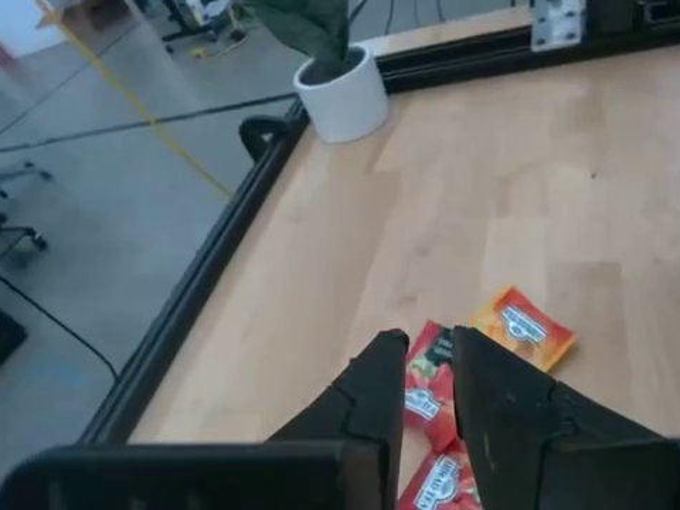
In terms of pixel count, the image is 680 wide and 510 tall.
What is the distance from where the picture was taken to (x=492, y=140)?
1.442ft

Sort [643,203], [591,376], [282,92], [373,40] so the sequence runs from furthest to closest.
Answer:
[282,92] > [373,40] > [643,203] > [591,376]

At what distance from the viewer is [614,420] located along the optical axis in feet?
0.193

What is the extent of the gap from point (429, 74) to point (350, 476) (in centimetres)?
56.5

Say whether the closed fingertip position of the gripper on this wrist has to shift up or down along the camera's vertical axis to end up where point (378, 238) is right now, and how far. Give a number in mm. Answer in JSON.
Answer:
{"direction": "up", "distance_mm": 35}

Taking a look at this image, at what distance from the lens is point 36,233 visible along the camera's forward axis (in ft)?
9.071

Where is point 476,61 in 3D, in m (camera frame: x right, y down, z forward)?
(0.157, -0.222, 0.514)

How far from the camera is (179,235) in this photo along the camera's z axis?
2.241 meters

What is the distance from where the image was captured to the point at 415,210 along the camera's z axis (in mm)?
413

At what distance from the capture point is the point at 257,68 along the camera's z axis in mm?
3396

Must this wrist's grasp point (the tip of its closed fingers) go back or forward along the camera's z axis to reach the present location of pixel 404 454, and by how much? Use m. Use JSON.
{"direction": "forward", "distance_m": 0.164}

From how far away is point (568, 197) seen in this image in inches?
13.95

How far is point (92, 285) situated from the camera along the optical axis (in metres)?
2.234

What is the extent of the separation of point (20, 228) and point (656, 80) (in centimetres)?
323.4

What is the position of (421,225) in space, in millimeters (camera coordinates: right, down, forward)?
(72, -25, 398)

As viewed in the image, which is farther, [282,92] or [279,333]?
[282,92]

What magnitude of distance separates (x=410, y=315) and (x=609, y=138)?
0.783ft

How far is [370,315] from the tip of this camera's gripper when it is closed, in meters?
0.247

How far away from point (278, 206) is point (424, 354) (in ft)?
0.853

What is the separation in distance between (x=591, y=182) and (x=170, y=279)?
75.41 inches

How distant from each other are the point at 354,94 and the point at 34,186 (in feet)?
11.847

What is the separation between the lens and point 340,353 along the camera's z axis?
13.42 inches

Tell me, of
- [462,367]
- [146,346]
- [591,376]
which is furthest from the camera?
[146,346]

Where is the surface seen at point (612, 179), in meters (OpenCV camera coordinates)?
(0.219, -0.061, 0.350)

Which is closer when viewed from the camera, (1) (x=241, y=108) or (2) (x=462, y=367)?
(2) (x=462, y=367)

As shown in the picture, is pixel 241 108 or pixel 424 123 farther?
pixel 241 108

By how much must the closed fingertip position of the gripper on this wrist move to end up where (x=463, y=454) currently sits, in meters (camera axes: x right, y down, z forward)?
(0.050, 0.093, 0.145)
